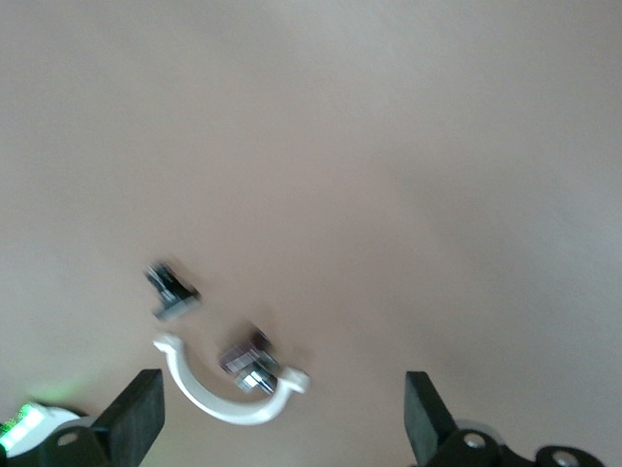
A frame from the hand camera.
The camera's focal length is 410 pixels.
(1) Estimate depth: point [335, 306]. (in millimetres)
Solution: 464
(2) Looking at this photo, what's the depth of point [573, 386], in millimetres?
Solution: 420
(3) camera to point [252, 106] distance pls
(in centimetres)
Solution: 41.9
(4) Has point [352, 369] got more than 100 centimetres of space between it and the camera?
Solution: no
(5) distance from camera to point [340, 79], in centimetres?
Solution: 38.9
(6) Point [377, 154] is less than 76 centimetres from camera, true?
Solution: yes
